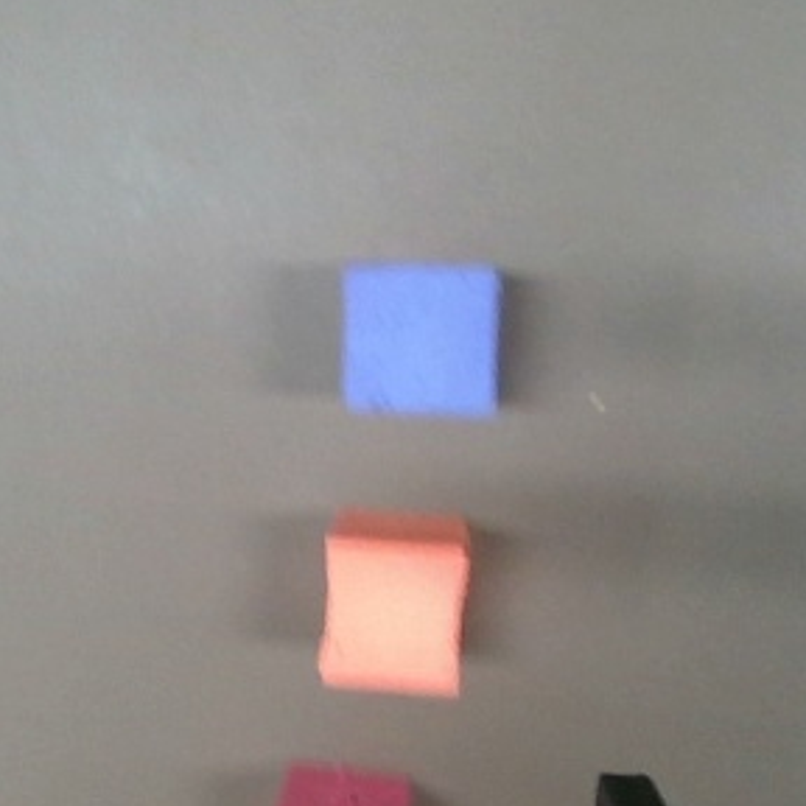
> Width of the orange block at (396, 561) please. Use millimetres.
Approx. 55mm
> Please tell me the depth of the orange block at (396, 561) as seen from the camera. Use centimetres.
Approx. 45.2cm
